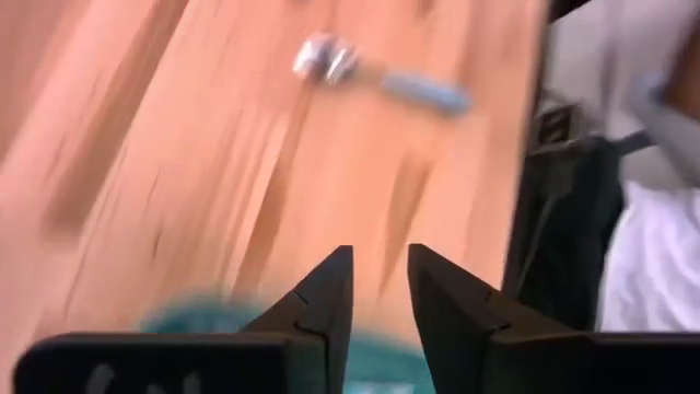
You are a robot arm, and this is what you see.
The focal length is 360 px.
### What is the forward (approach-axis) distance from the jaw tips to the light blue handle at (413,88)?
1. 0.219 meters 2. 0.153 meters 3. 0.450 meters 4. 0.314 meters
1. 0.219 meters

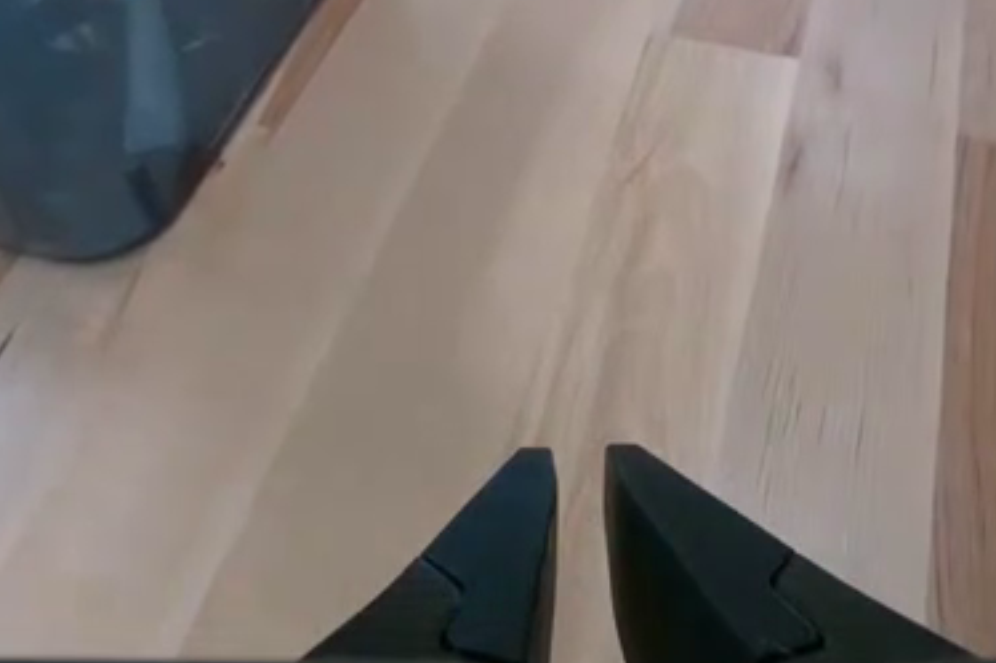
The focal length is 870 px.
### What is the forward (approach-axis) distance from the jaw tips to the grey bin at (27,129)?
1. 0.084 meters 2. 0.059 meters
1. 0.084 meters

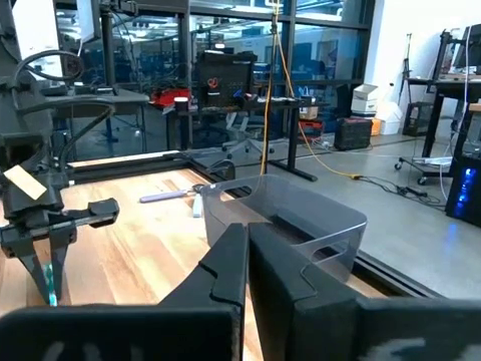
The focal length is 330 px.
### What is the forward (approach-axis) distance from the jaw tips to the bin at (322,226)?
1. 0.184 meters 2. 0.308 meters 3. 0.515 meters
2. 0.308 meters

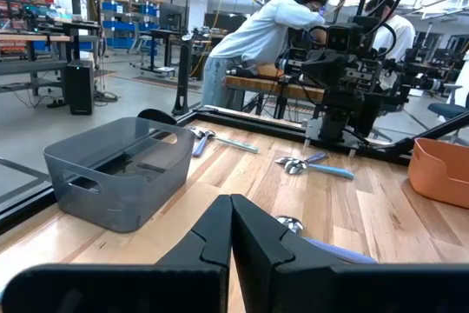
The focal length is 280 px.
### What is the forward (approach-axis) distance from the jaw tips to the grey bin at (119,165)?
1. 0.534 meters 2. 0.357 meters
2. 0.357 meters

